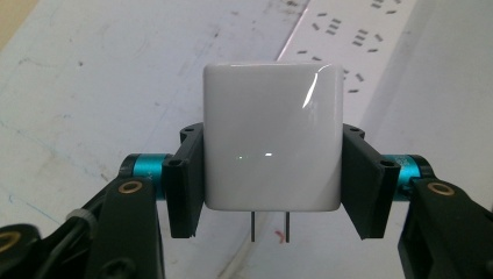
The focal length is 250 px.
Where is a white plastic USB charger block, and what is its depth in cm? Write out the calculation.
Location: (272, 101)
Opposite edges: (273, 63), (273, 209)
Apparent size = 209 - 63 = 146 px
True size: about 5.2 cm
Distance from the camera = focal length * true size / apparent size = 250 * 5.2 / 146 = 8.9 cm
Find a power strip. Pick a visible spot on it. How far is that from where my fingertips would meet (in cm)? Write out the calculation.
Where the fingertips would meet: at (269, 153), depth: about 11.2 cm
Power strip: at (348, 31), depth: about 22.0 cm
Forward = object depth - fingertip depth = 22.0 - 11.2 = 10.8 cm
Right of the fingertips: about 8.0 cm
Down from the fingertips: about -10.1 cm
Total distance = sqrt(forward^2 + right^2 + down^2) = sqrt(10.8^2 + 8.0^2 + (-10.1)^2) = 16.8 cm
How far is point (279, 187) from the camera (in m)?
0.090
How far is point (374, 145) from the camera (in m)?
0.225
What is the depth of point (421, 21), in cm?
24.8
